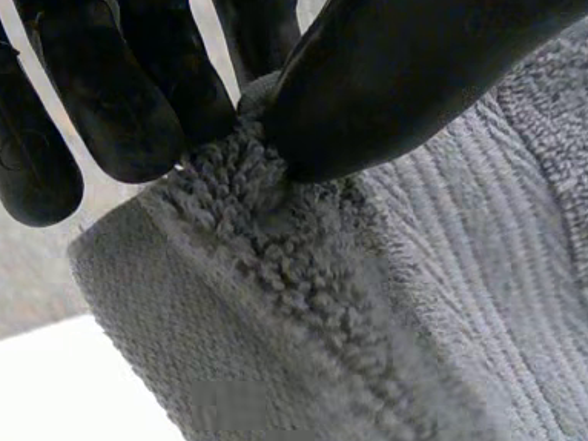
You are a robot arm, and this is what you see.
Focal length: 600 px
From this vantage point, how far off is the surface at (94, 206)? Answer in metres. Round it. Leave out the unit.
0.56

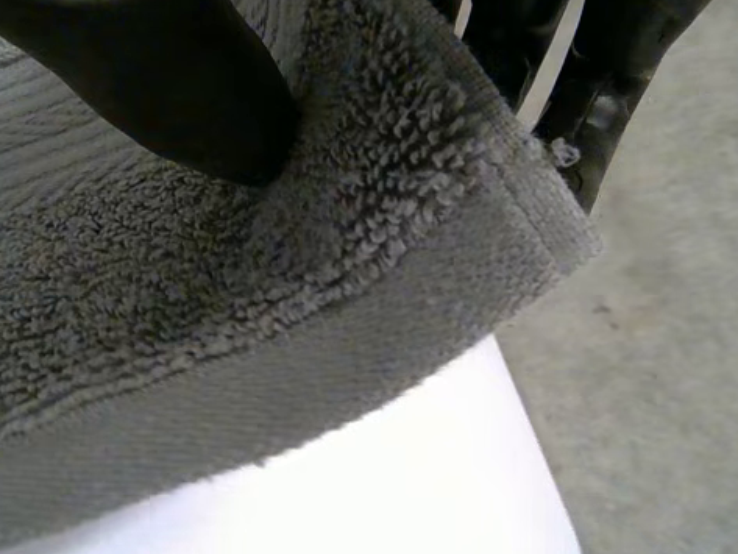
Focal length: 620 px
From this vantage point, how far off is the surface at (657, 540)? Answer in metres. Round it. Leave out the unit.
0.58

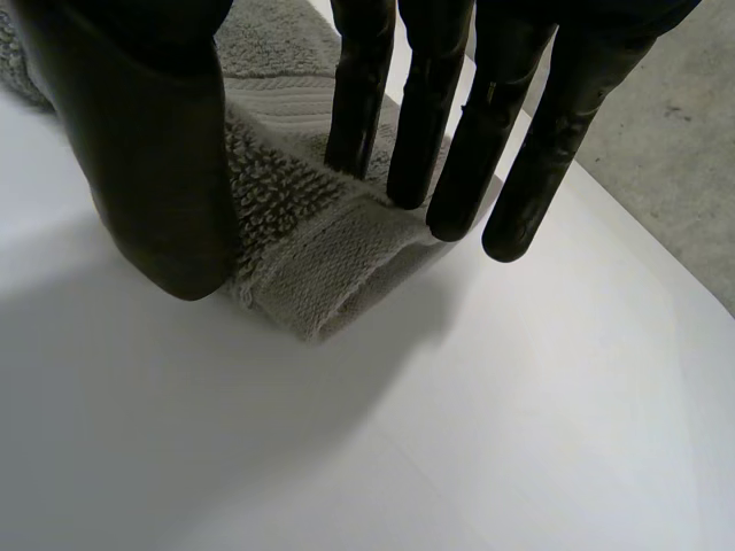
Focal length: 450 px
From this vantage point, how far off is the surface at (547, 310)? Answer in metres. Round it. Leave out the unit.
0.24

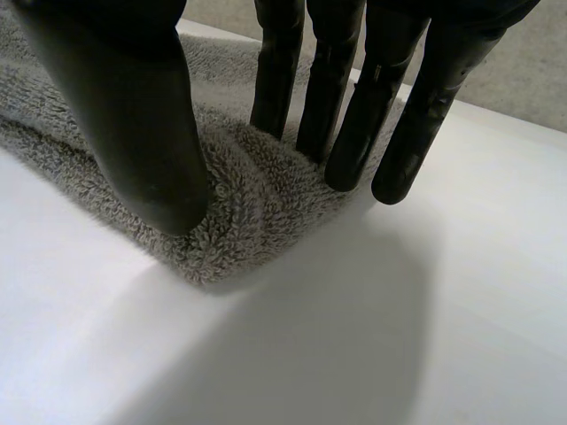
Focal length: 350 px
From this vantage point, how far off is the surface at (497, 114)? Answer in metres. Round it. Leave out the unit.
0.54

